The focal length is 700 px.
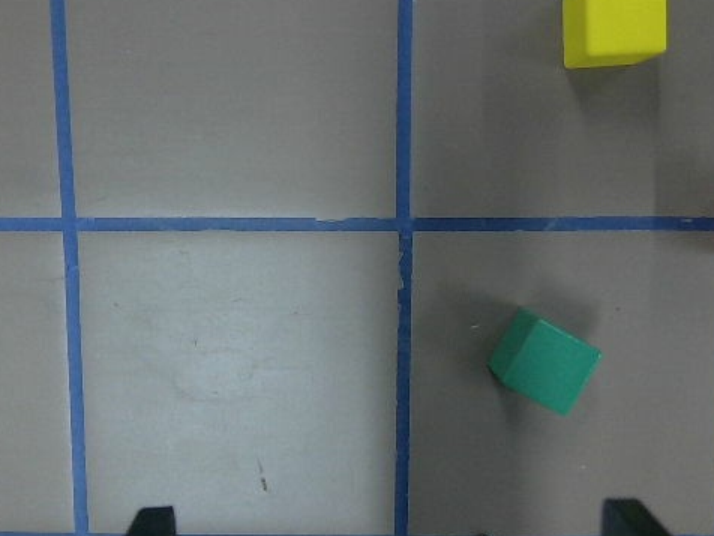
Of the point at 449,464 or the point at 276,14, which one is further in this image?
the point at 449,464

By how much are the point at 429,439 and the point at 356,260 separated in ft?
0.468

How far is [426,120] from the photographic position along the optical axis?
0.484 m

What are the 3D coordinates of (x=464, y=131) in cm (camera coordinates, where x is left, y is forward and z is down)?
(-7.4, 48.5, -9.5)

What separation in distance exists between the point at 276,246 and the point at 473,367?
16.6cm

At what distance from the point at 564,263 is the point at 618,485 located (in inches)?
6.76

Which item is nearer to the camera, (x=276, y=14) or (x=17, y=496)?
(x=276, y=14)

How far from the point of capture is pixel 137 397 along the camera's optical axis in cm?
50.2

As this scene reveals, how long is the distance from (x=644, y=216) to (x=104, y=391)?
1.332 ft

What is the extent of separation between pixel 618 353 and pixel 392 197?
19.9 centimetres

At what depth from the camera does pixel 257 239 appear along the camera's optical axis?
491 millimetres

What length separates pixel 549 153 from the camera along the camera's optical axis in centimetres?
48.9

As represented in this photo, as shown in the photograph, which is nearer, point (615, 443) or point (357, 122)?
point (357, 122)

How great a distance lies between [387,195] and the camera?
490 millimetres

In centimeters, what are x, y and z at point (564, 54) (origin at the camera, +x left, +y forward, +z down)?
(-14.1, 48.0, -14.5)

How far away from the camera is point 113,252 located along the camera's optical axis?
0.488 meters

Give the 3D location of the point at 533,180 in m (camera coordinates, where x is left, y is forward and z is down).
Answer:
(-0.123, 0.491, -0.061)

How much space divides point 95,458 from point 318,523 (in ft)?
0.566

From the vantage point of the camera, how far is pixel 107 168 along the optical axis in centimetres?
48.1

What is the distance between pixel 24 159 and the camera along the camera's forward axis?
0.478 meters

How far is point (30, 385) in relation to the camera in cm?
49.9
